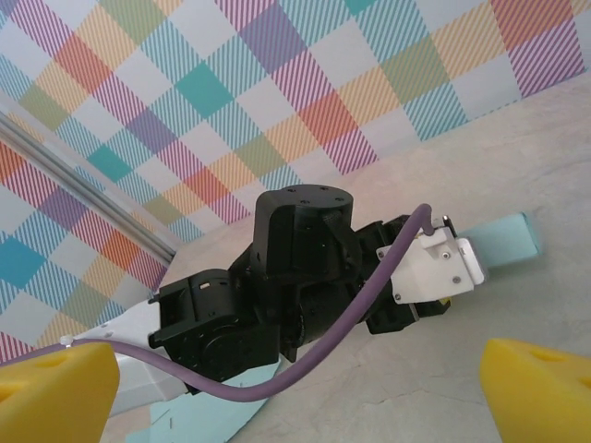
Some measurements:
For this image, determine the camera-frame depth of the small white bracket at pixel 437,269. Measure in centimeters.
approx. 29.1 centimeters
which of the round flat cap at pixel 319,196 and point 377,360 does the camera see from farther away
point 377,360
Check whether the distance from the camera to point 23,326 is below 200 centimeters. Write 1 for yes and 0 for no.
1
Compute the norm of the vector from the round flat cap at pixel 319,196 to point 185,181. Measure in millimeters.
approx. 680 millimeters
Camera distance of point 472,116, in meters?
approx. 0.645 meters
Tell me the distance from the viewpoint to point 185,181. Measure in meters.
approx. 0.886 meters
